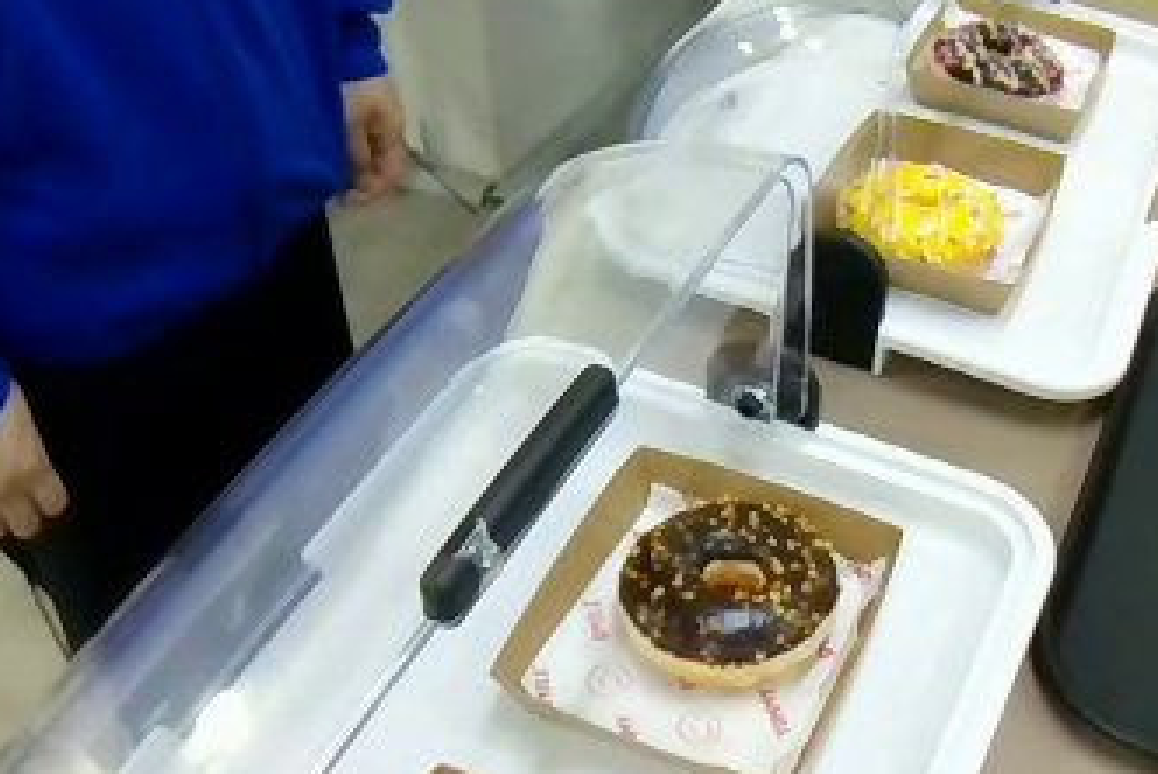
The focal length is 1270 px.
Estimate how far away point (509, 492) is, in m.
0.33
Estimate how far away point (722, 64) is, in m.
0.66
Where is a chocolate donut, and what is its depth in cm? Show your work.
Position in the image: (732, 579)
Endpoints: (620, 595), (834, 595)
Apparent size = 834 − 620 = 214 px
Real size ≈ 9.0 cm
Depth = focal length × real size / apparent size = 1270 × 9.0 / 214 = 53.4 cm
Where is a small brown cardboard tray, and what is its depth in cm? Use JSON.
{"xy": [858, 534], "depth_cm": 55.7}
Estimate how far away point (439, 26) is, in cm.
179.4
